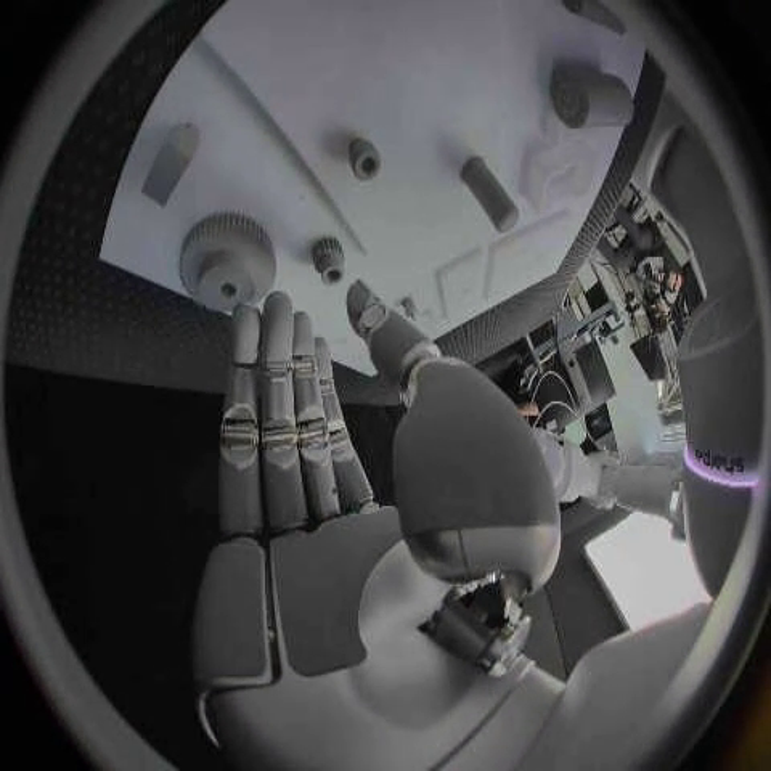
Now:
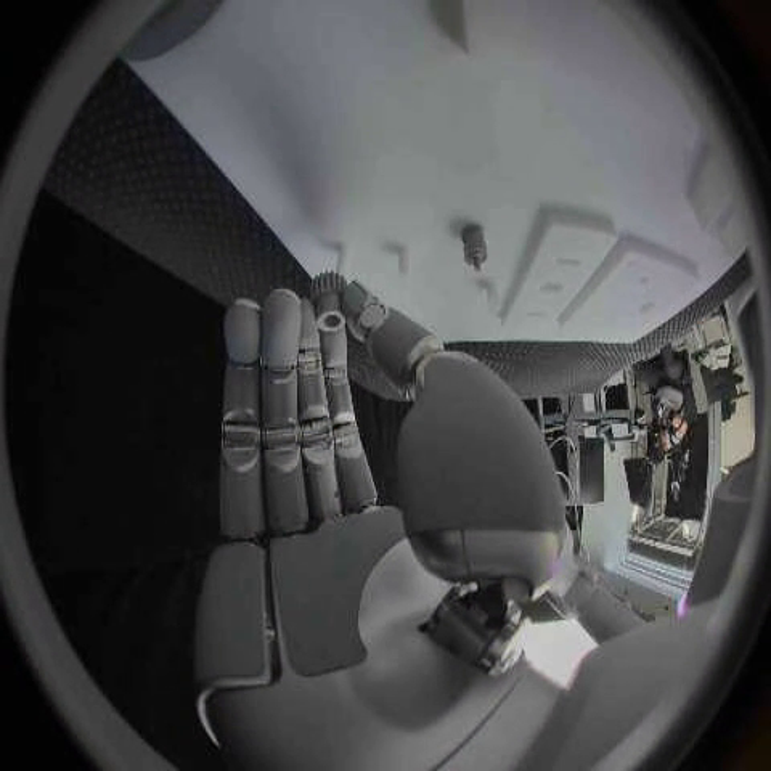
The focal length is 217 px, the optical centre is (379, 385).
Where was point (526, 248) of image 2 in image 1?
[437, 287]
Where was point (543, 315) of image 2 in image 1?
[471, 304]
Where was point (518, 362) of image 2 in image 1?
[478, 330]
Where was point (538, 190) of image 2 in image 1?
[429, 266]
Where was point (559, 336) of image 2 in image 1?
[494, 303]
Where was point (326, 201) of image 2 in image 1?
[330, 325]
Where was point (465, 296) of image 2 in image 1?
[417, 323]
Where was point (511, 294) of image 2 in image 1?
[443, 308]
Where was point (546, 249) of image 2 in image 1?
[448, 284]
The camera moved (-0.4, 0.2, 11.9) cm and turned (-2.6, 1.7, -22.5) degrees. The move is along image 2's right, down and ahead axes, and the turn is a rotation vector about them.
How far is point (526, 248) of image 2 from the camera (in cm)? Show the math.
Match in image 1: (437, 287)
Lens distortion: too large to triangulate
Depth by eye: about 11.1 cm
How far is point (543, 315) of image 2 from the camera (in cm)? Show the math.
Match in image 1: (471, 304)
Lens distortion: too large to triangulate
Depth by eye: about 16.6 cm
